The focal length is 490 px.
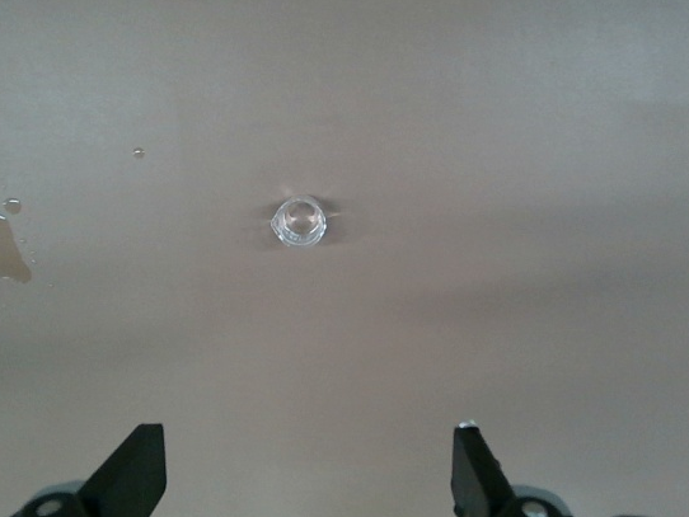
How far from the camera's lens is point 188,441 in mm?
589

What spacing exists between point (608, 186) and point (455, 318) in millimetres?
221

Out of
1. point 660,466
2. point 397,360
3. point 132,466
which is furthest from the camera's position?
point 660,466

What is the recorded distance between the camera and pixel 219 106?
0.50 meters

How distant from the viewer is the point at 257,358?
56.7cm

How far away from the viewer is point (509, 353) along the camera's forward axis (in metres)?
0.58

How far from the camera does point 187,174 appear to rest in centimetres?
51.6

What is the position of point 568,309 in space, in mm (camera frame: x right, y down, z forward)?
(260, 59, 568)

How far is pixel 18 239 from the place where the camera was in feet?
1.73

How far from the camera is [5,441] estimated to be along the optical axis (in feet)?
1.91

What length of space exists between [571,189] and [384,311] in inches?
9.65

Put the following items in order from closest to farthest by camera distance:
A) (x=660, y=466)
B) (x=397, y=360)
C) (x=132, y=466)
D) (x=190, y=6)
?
(x=132, y=466)
(x=190, y=6)
(x=397, y=360)
(x=660, y=466)

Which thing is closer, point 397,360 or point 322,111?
point 322,111

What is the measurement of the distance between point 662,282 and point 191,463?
59.9cm

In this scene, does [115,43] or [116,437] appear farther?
[116,437]

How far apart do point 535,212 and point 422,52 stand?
210 millimetres

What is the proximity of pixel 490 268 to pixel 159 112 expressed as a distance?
1.282 feet

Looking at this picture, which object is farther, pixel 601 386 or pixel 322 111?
pixel 601 386

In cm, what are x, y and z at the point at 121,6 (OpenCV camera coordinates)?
(-21.8, -24.6, 47.7)

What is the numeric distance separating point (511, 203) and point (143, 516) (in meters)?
0.49

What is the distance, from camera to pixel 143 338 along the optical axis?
0.56 metres

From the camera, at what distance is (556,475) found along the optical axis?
2.035 feet

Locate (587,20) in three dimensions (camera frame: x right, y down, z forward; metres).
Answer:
(0.248, -0.242, 0.495)
